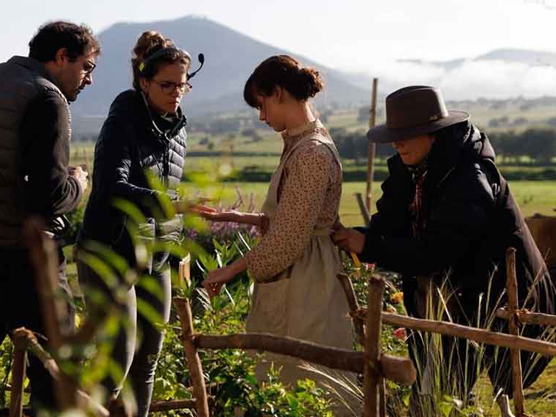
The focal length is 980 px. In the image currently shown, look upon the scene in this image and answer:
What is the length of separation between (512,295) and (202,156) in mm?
2223

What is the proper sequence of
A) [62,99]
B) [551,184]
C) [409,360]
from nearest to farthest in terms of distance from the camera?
[409,360] < [62,99] < [551,184]

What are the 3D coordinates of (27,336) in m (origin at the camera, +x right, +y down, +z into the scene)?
(-0.59, 0.30, 2.28)

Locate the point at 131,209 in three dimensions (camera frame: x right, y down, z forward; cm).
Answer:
(-18, 0, 118)

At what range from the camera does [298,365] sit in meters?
3.24

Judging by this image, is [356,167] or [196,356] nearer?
[196,356]

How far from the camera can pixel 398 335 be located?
386cm

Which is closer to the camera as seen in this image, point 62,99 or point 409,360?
point 409,360

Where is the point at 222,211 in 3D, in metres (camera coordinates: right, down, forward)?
(-0.18, 0.01, 3.22)

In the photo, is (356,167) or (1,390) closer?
(1,390)

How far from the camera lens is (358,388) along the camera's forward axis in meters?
3.37

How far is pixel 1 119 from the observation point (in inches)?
116

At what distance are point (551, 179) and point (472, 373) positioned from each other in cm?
6660

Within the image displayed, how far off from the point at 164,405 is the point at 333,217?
919mm

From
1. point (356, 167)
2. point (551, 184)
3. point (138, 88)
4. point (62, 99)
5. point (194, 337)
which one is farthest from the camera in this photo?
point (356, 167)

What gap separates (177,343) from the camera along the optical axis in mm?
3869

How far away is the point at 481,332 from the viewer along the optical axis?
8.94 ft

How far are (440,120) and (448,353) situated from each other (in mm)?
891

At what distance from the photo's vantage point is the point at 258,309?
128 inches

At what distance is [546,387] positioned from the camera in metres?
6.03

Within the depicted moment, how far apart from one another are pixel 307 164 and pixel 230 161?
6.59 feet

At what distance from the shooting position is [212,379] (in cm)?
293

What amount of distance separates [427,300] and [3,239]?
147cm
